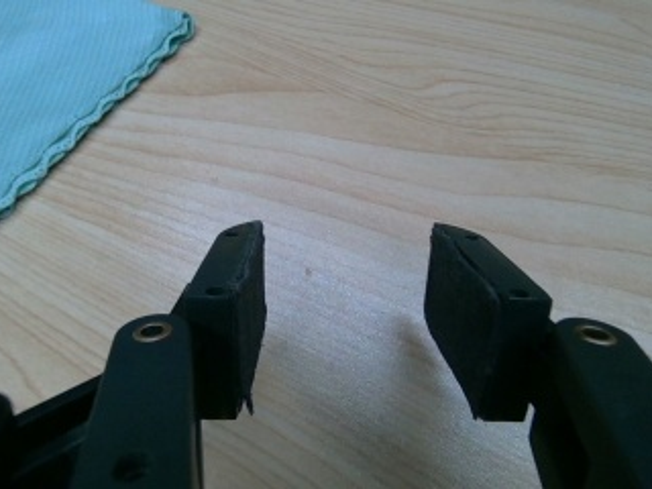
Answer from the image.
Work out how far the cloth at (3, 100) is from the camera's viewpoint. Use centimetres. Round it.

The camera sees the cloth at (3, 100) at a depth of 17 centimetres.

Estimate the distance from the camera to the spot at (117, 174). Use centimetres. Round it.

The spot at (117, 174) lies at roughly 15 centimetres from the camera.

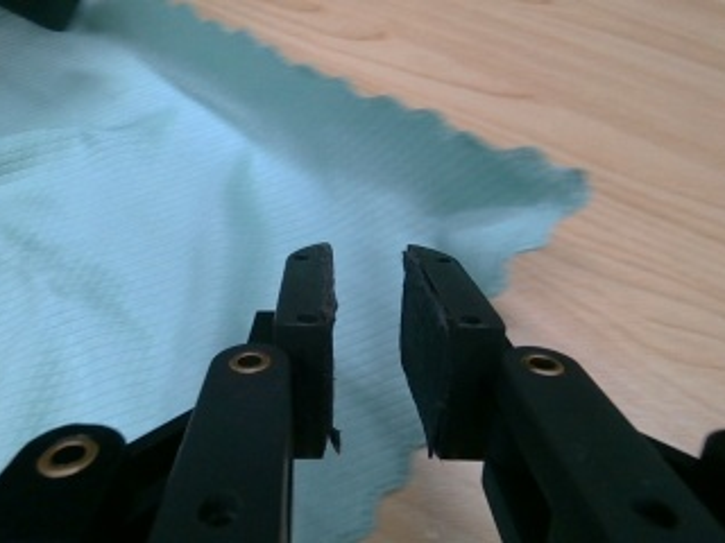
Work out how far the spot at (284, 123) is from the camera's viewpoint. Use centimetres. Round it.

The camera sees the spot at (284, 123) at a depth of 18 centimetres.

Estimate the distance from the camera to the cloth at (78, 204). Use centimetres. Round it.

The cloth at (78, 204) lies at roughly 16 centimetres from the camera.

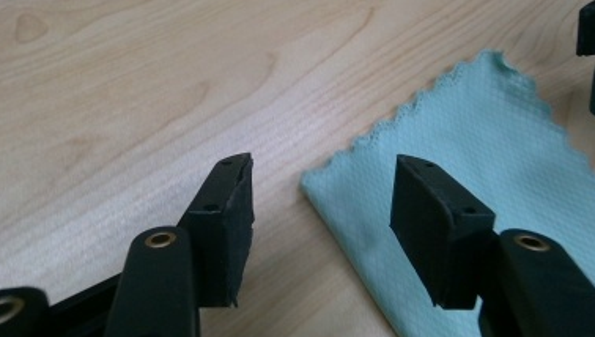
Work out how far the cloth at (493, 153) is from the camera's viewpoint. Use centimetres. Round it.

The camera sees the cloth at (493, 153) at a depth of 15 centimetres.

Estimate the distance from the camera to the spot at (520, 188). Use centimetres. Round it.

The spot at (520, 188) lies at roughly 14 centimetres from the camera.

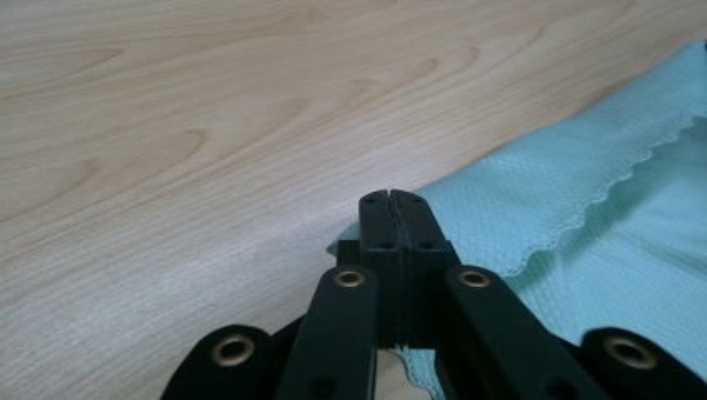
Work out how far the cloth at (582, 232) is from the camera's viewpoint. Use centimetres. Round it.

The camera sees the cloth at (582, 232) at a depth of 16 centimetres.

Estimate the distance from the camera to the spot at (119, 235). Use centimetres. Round it.

The spot at (119, 235) lies at roughly 13 centimetres from the camera.

